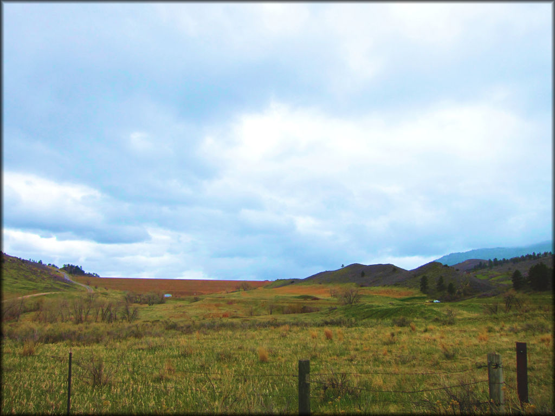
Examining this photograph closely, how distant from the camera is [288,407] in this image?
7.57 metres

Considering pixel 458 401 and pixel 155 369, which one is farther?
pixel 155 369

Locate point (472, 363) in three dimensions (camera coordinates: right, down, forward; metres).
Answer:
(7.73, 6.14, 13.51)

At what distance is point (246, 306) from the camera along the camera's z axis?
5897 centimetres

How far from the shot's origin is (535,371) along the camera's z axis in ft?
38.0

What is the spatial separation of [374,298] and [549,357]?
48.1 m

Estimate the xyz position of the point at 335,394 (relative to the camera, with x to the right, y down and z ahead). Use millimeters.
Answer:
(1494, 4833, 8836)

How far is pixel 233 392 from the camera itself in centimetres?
876

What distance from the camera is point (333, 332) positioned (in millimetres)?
24453

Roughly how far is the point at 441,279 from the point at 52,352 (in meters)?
62.6

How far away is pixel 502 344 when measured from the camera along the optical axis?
17.5 metres

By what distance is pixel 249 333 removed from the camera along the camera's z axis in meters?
24.4

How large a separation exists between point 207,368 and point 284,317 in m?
27.8

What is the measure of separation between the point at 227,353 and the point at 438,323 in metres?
21.2

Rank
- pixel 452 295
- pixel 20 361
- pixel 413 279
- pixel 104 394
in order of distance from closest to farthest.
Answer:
1. pixel 104 394
2. pixel 20 361
3. pixel 452 295
4. pixel 413 279

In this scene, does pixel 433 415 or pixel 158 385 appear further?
pixel 158 385

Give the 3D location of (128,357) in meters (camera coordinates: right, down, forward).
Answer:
(-6.49, 6.52, 14.90)

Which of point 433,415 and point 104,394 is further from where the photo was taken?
point 104,394

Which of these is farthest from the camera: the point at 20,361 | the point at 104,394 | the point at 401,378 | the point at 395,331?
the point at 395,331

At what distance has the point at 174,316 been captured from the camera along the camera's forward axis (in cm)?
3984

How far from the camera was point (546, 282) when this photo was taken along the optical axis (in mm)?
37000

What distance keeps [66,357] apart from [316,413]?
12272 mm

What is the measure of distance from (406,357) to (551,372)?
491 cm
